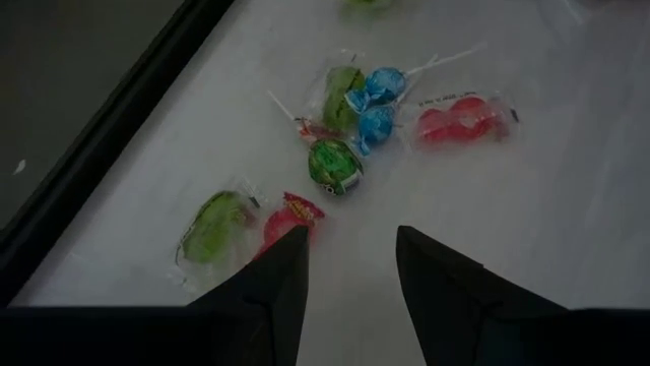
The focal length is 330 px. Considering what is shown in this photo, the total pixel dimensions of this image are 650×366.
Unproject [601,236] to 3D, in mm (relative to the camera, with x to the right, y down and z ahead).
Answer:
(140, 26, 166)

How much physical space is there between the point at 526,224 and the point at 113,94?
274mm

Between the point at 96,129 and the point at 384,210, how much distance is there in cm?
19.8

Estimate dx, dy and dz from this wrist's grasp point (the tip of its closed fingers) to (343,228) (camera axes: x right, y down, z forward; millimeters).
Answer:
(-1, 5, 78)

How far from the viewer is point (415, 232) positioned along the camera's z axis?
0.101 meters

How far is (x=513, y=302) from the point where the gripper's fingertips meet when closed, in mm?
55

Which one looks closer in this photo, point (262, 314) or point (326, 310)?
point (262, 314)

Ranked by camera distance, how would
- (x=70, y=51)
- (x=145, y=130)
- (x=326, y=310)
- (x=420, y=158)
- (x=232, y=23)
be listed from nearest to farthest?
(x=326, y=310), (x=420, y=158), (x=145, y=130), (x=232, y=23), (x=70, y=51)

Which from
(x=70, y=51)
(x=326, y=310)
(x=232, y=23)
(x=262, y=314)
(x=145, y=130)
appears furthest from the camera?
(x=70, y=51)

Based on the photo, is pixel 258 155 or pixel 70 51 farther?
pixel 70 51

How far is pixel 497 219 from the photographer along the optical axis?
17.7cm

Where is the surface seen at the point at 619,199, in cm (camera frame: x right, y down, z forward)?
(15.3, 0.7, 17.1)

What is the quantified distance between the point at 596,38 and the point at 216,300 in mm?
266

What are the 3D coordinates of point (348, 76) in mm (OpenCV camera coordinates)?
(14, -70, 210)

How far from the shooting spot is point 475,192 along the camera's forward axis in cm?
18.4

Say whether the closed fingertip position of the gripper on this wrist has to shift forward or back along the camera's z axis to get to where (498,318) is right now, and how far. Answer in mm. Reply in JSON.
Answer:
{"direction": "back", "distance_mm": 54}

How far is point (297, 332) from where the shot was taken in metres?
0.086

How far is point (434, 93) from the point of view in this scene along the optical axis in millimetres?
209

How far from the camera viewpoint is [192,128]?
8.97 inches

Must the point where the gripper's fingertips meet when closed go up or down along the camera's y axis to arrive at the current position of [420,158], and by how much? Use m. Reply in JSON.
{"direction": "up", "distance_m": 0.036}

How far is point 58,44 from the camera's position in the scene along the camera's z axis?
5.026 feet

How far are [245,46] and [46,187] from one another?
16.4cm

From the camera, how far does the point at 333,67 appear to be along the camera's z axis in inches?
8.80

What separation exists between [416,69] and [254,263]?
18.7 cm

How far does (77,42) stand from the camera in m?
1.519

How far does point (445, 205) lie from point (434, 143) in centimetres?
3.9

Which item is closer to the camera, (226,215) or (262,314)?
(262,314)
